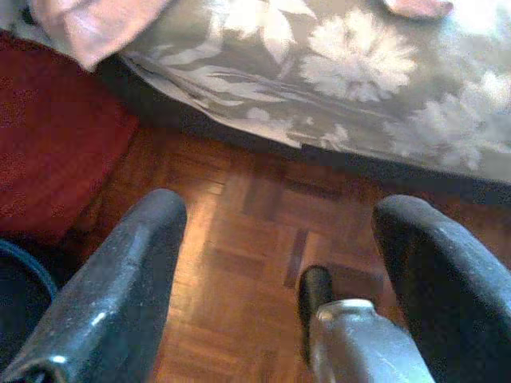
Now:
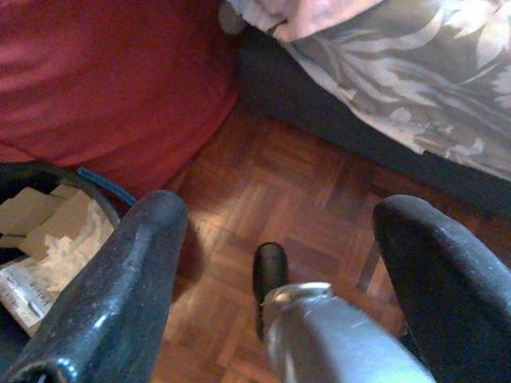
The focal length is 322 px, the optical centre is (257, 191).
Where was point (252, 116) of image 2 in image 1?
[158, 132]
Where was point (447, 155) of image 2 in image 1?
[323, 145]
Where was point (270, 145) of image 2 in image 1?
[179, 158]
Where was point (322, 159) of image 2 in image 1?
[233, 162]
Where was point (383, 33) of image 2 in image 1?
[181, 44]
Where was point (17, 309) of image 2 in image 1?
out of view
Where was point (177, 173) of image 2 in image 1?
[94, 202]
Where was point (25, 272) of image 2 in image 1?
out of view
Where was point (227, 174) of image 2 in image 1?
[142, 194]
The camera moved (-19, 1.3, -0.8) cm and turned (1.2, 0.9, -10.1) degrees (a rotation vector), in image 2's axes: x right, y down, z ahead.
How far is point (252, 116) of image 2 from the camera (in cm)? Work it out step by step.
In image 1: (158, 132)
Lens distortion: small
Corrected for the turn = (158, 132) rotated by (-1.2, -0.9, 10.1) degrees = (164, 122)
Shift in x = 164 - 252 = -88 px
Pixels from centre = 164 - 257 = -93 px
Depth = (focal length * move right - pixels from centre * move ahead) / shift = (322 * (-19) - (-93) * (-0.8)) / (-88) = (-6118 - 74.4) / (-88) = -6192.4 / (-88) = 70.4 cm
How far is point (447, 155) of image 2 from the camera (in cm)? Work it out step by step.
In image 1: (323, 145)
Lens distortion: small
Corrected for the turn = (323, 145) rotated by (-1.2, -0.9, 10.1) degrees = (324, 164)
Shift in x = 324 - 447 = -123 px
Pixels from centre = 324 - 257 = 67 px
Depth = (focal length * move right - pixels from centre * move ahead) / shift = (322 * (-19) - 67 * (-0.8)) / (-123) = (-6118 - (-53.6)) / (-123) = -6064.4 / (-123) = 49.3 cm
